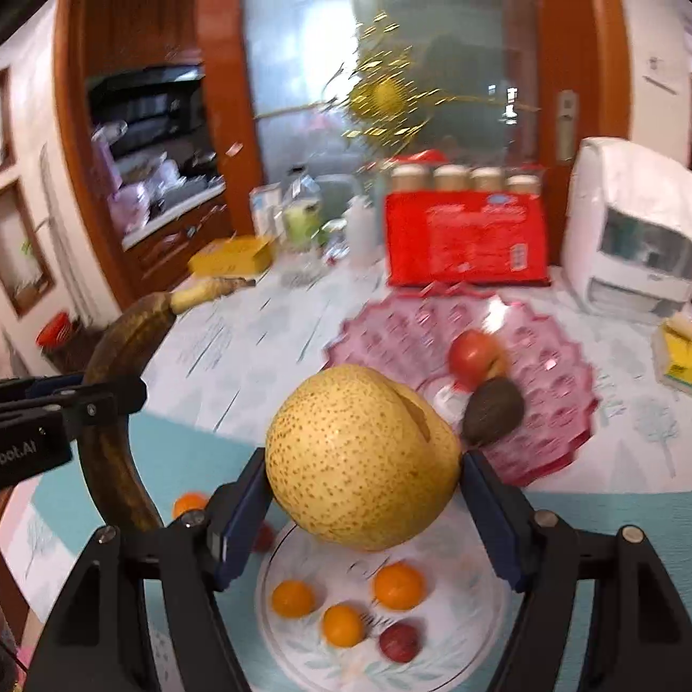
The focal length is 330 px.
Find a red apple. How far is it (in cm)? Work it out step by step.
Position in the image: (475, 359)
Edge pixels: (449, 370), (500, 345)
Size in pixels = √((500 − 449)² + (370 − 345)²) = 57 px
Real size ≈ 6.1 cm
Distance = focal length × real size / size in pixels = 330 × 6.1 / 57 = 35.3 cm
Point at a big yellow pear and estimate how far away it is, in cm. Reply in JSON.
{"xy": [362, 462], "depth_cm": 8.7}
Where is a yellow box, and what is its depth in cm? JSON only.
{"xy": [235, 255], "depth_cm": 59.1}
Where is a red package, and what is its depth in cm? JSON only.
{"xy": [442, 236], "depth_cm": 46.3}
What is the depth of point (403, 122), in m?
0.500
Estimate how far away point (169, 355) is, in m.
0.446
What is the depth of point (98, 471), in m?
0.102
